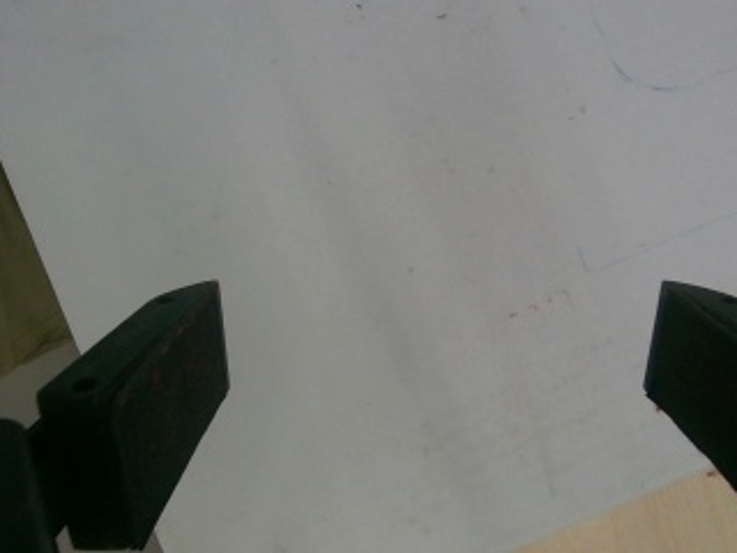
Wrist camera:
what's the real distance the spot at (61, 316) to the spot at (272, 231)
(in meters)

0.224

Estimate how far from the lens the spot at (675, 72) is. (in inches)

10.0

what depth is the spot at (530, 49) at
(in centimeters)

25.0

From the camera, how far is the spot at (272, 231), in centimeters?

24.8

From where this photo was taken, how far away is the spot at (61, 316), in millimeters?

374

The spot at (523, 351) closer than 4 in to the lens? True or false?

false

